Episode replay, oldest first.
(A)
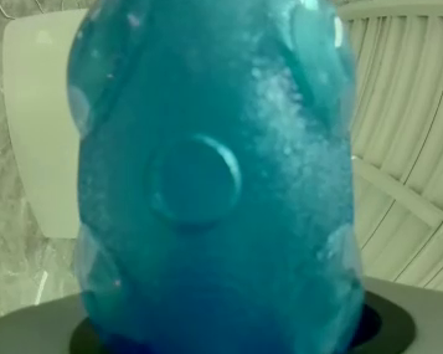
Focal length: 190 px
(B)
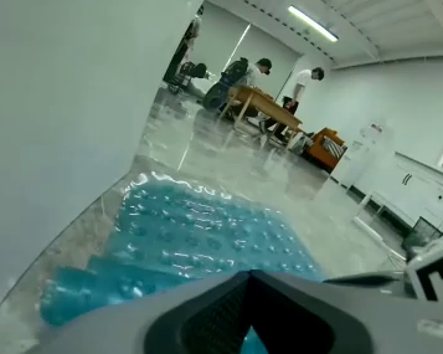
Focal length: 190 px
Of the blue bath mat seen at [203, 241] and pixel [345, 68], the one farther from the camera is pixel [345, 68].
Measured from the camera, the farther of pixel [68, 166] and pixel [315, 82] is pixel [315, 82].
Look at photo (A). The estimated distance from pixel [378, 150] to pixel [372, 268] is 1.3 m.
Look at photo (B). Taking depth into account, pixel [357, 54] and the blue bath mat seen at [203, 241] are 5.2 m apart.
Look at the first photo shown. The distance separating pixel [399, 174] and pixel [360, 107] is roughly 0.9 m.
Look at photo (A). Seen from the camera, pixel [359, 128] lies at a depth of 1.8 m.
